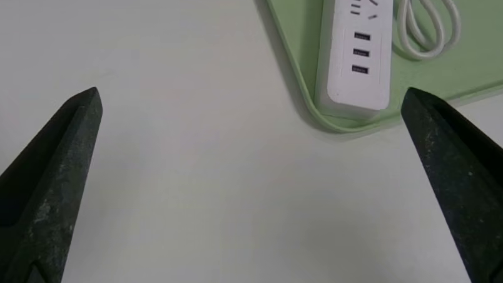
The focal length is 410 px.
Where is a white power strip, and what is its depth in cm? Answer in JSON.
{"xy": [354, 62], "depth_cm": 30.6}
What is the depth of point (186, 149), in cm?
31.0
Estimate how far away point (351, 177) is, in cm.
31.5
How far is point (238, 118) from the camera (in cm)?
32.1
